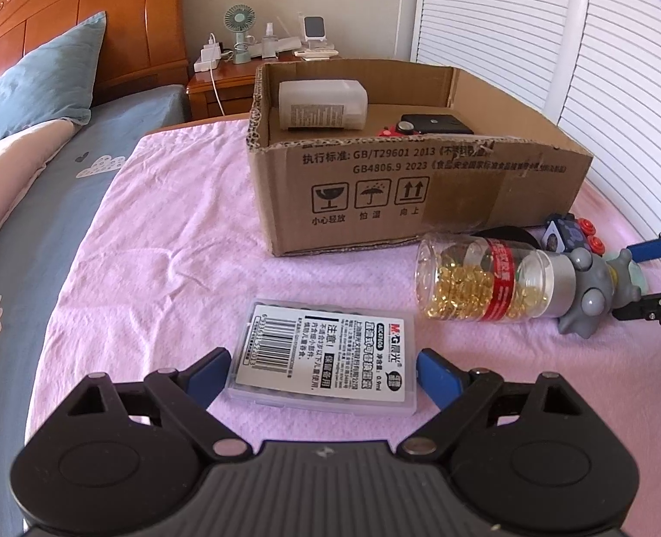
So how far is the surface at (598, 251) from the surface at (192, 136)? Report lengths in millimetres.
410
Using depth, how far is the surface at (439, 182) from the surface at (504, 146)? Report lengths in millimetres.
48
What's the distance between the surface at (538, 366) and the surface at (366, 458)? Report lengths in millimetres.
145
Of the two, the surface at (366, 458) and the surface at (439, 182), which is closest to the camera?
surface at (366, 458)
